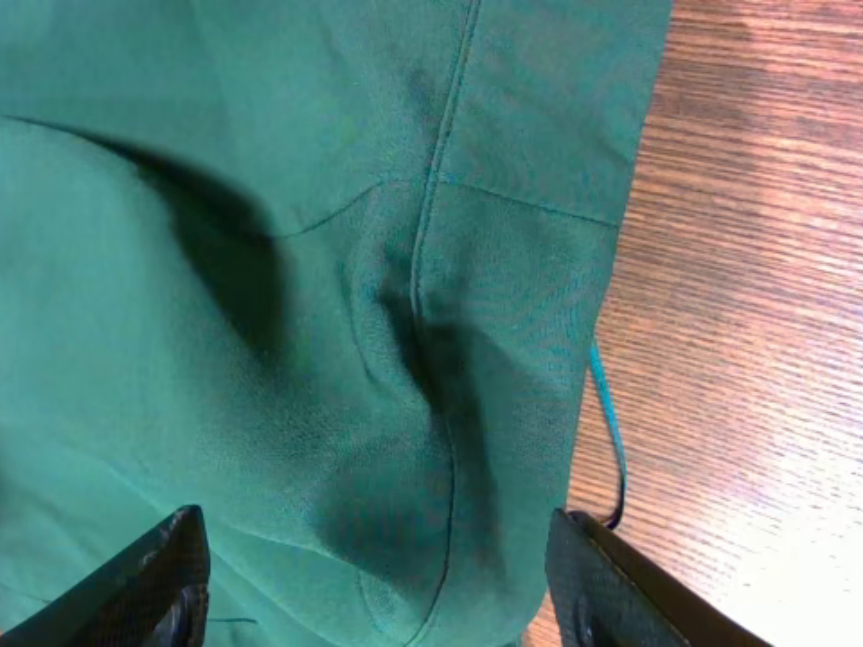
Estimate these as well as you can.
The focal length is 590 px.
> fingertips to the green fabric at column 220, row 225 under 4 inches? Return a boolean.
False
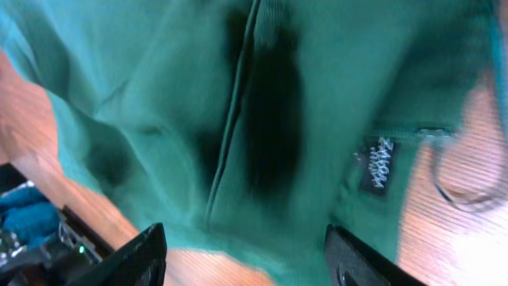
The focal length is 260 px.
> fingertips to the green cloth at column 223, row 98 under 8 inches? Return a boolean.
True
